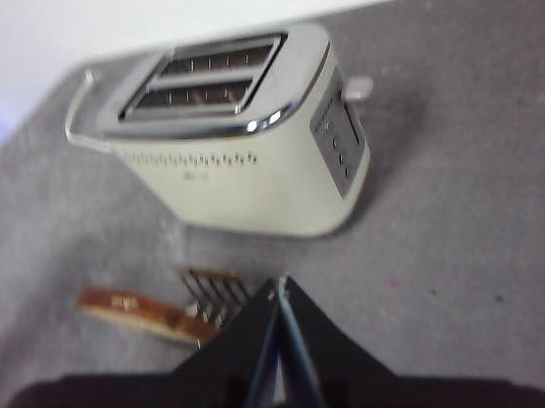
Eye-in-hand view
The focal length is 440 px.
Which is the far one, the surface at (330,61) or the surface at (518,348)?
The surface at (330,61).
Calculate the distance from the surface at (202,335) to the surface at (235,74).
23.4 cm.
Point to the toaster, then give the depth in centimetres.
(242,175), 41.0 cm
